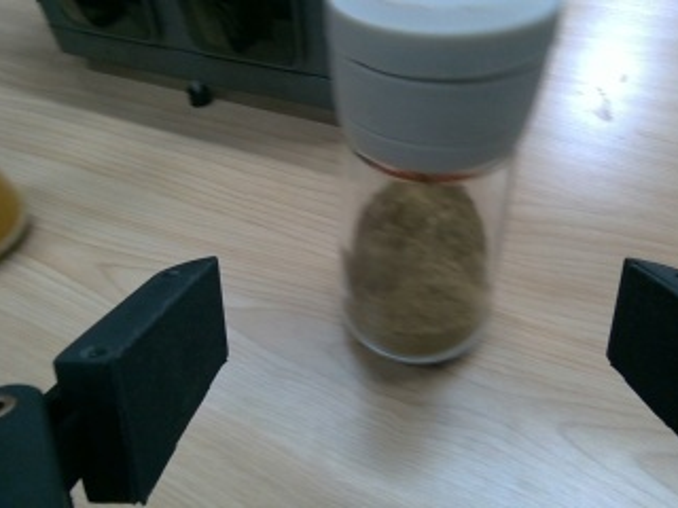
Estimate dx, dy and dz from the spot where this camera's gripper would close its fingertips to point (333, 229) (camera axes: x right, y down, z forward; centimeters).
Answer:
(-2.0, -1.7, 8.2)

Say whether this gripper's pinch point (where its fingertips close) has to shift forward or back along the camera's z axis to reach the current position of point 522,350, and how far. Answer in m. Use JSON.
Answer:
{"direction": "forward", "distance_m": 0.040}

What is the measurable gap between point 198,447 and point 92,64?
10.64 inches

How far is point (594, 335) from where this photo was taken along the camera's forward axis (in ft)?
0.504

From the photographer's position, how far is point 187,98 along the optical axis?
27.0cm

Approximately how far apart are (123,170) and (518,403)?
20.0 centimetres

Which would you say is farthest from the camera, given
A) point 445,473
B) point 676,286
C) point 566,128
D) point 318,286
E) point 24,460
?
point 566,128

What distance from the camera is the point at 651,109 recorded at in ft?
0.815

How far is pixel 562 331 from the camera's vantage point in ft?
0.509

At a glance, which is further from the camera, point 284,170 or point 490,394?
point 284,170

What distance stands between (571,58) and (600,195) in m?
0.143

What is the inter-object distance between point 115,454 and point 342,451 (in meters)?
0.078

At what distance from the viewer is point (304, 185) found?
21.4 cm

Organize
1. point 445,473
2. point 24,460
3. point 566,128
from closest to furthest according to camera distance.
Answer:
point 24,460 < point 445,473 < point 566,128

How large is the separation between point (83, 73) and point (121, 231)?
158 mm

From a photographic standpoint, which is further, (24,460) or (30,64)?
(30,64)

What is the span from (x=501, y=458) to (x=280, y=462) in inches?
2.45

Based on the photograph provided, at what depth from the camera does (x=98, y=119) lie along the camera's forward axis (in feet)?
0.848

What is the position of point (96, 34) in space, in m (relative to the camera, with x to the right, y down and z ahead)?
(-0.132, -0.120, 0.262)

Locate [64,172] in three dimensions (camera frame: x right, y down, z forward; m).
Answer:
(-0.129, -0.039, 0.228)

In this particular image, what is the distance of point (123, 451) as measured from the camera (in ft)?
0.215

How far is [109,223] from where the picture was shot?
7.96 inches

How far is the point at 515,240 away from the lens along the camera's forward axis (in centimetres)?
18.7

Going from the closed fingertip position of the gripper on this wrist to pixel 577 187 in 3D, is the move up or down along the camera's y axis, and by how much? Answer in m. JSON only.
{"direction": "up", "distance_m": 0.038}

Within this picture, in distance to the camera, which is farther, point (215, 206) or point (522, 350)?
point (215, 206)

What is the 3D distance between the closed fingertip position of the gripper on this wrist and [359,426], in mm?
53

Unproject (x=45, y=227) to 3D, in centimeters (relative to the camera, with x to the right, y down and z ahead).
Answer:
(-12.2, -1.1, 20.3)
